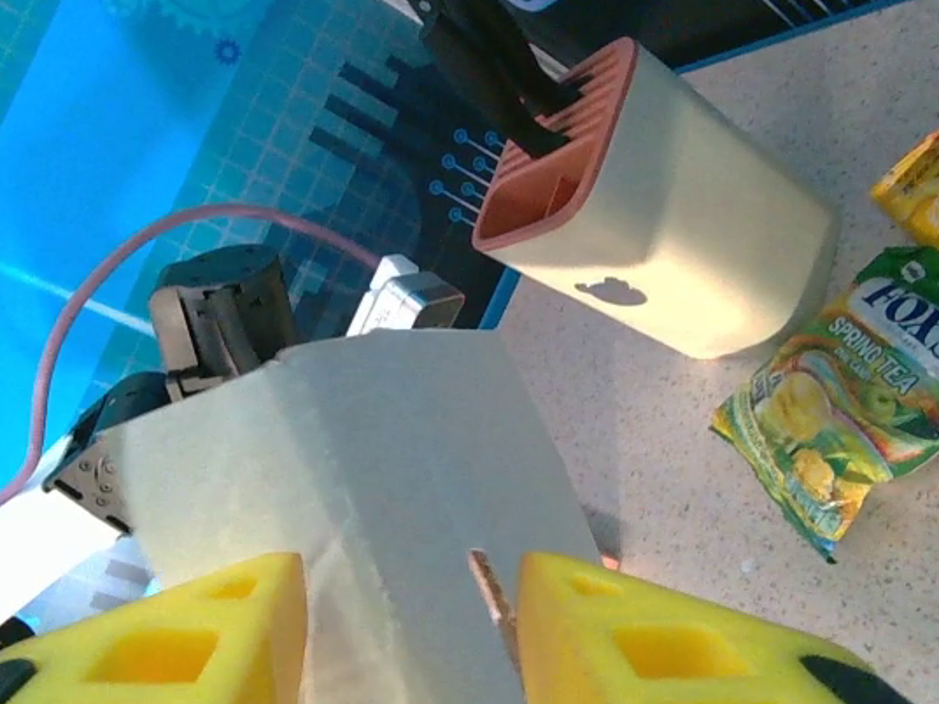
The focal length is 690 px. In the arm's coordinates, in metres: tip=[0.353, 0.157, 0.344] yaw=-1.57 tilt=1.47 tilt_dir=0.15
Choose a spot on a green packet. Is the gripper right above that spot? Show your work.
Green packet: at (847, 410)
Going straight down, the gripper lands: right of the image
Gap right in the image ≈ -0.013 m
Gap up in the image ≈ 0.212 m
Image right, in the arm's axes = (cos(yaw), sin(yaw)) = (cos(-1.57), sin(-1.57)) = (0.001, -1.000)
Image up, in the arm's axes = (-sin(yaw), cos(yaw)) = (1.000, 0.001)
Move = gap right × image right + gap up × image up = -0.013 × (0.001, -1.000) + 0.212 × (1.000, 0.001) = (0.212, 0.013) m
Target = tip + move = (0.353, 0.157) + (0.212, 0.013) = (0.565, 0.170) m
Distance to move = √(0.212² + 0.013²) = 0.212 m
Lined up (within 0.02 m)? 0.212 ≥ 0.02, so no
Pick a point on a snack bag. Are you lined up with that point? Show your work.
Snack bag: at (917, 193)
Going straight down, the gripper lands: right of the image
Gap right in the image ≈ 0.087 m, after correcting for the viewing angle (in raw pixels, the point is left of the landing spot)
Gap up in the image ≈ 0.310 m
Image right, in the arm's axes = (cos(yaw), sin(yaw)) = (cos(-1.57), sin(-1.57)) = (0.001, -1.000)
Image up, in the arm's axes = (-sin(yaw), cos(yaw)) = (1.000, 0.001)
Move = gap right × image right + gap up × image up = 0.087 × (0.001, -1.000) + 0.310 × (1.000, 0.001) = (0.310, -0.087) m
Target = tip + move = (0.353, 0.157) + (0.310, -0.087) = (0.663, 0.070) m
Distance to move = √(0.310² + (-0.087)²) = 0.322 m
Lined up (within 0.02 m)? 0.322 ≥ 0.02, so no
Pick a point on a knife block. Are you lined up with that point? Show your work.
Knife block: at (661, 219)
Going straight down, the gripper lands: right of the image
Gap right in the image ≈ -0.005 m
Gap up in the image ≈ 0.304 m
Image right, in the arm's axes = (cos(yaw), sin(yaw)) = (cos(-1.57), sin(-1.57)) = (0.001, -1.000)
Image up, in the arm's axes = (-sin(yaw), cos(yaw)) = (1.000, 0.001)
Move = gap right × image right + gap up × image up = -0.005 × (0.001, -1.000) + 0.304 × (1.000, 0.001) = (0.304, 0.005) m
Target = tip + move = (0.353, 0.157) + (0.304, 0.005) = (0.657, 0.162) m
Distance to move = √(0.304² + 0.005²) = 0.304 m
Lined up (within 0.02 m)? 0.304 ≥ 0.02, so no
